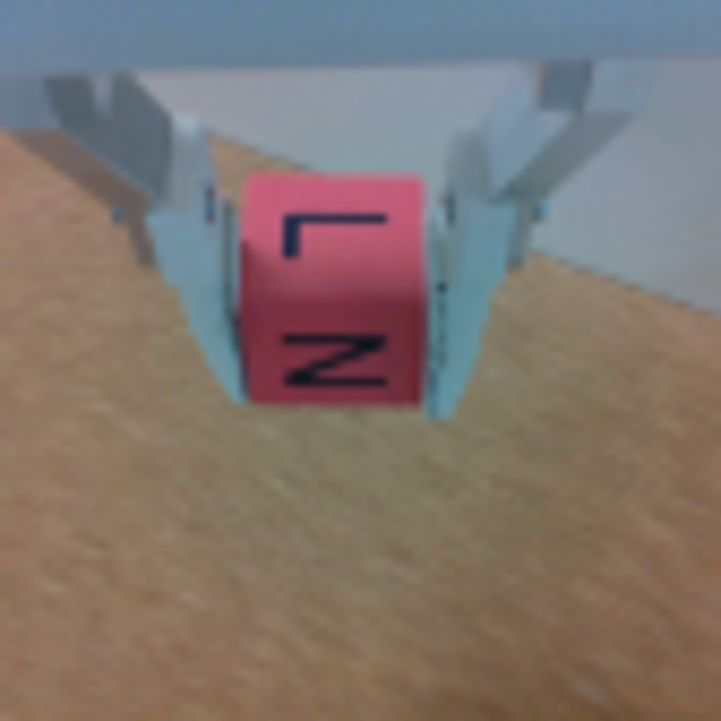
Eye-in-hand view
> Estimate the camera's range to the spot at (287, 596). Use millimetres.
The spot at (287, 596) appears at a camera distance of 381 mm.
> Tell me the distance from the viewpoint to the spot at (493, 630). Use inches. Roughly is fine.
The spot at (493, 630) appears at a camera distance of 15 in.
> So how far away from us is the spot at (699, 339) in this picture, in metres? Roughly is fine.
From the lens, the spot at (699, 339) is about 0.48 m away.
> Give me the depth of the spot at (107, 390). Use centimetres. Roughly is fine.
The camera sees the spot at (107, 390) at a depth of 43 cm.
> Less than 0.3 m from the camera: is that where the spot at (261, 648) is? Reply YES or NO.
NO
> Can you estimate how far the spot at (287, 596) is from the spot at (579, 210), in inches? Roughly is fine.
The distance from the spot at (579, 210) to the spot at (287, 596) is 10 in.
